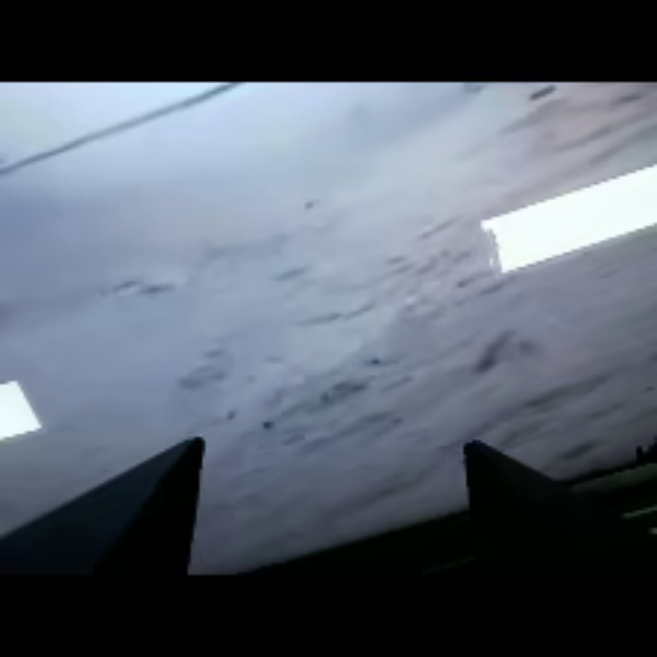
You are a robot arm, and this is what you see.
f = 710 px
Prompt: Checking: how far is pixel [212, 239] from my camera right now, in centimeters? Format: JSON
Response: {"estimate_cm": 30.3}

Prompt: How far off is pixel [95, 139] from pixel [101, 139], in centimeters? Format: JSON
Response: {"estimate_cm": 0.2}

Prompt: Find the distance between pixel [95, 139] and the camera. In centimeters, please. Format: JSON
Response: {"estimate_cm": 27.6}

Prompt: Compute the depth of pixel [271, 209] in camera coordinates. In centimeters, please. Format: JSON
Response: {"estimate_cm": 29.8}

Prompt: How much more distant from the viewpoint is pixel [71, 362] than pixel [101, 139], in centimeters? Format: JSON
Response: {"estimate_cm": 4.8}

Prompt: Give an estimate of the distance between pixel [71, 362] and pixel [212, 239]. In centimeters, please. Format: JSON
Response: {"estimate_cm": 8.9}

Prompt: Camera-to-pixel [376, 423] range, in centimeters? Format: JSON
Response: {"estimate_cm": 34.8}

